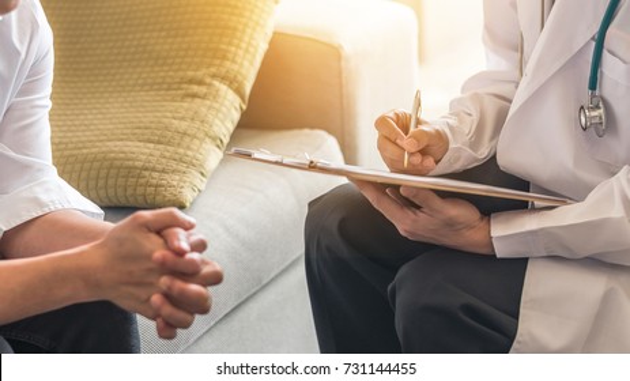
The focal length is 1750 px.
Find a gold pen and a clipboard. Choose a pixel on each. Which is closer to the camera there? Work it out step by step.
Gold pen: pixel (414, 120), depth ≈ 171.5 cm
Clipboard: pixel (392, 177), depth ≈ 154.2 cm
Comparison: 154.2 < 171.5
Answer: clipboard
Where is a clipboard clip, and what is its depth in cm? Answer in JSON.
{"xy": [278, 158], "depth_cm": 153.5}
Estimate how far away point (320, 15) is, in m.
2.184
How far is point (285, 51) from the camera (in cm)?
216.3
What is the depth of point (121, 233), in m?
1.448
